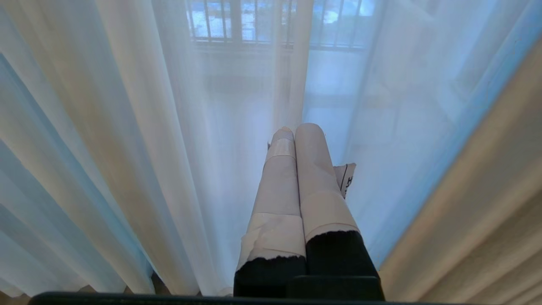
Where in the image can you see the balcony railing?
(254, 21)

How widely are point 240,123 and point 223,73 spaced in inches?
3.52

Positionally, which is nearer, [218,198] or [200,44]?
[200,44]

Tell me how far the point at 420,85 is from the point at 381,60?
0.252ft

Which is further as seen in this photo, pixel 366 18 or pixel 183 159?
pixel 183 159

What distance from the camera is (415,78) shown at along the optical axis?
0.41m

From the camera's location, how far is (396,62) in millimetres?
395

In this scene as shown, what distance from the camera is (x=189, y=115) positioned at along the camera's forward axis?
1.465 feet

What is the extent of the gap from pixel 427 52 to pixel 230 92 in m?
0.29

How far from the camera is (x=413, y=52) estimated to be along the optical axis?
38.5 centimetres

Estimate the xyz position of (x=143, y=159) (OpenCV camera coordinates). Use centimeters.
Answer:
(-23.1, 1.1, 49.1)

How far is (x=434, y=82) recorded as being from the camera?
411 millimetres

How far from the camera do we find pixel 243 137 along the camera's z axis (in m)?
0.48

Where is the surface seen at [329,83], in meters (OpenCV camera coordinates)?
(0.089, -0.108, 0.421)

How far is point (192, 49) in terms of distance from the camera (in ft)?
1.28

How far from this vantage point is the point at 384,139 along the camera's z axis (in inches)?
18.94

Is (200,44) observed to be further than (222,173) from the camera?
No

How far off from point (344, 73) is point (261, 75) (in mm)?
127

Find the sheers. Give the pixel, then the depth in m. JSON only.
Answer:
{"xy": [127, 127], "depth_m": 0.446}
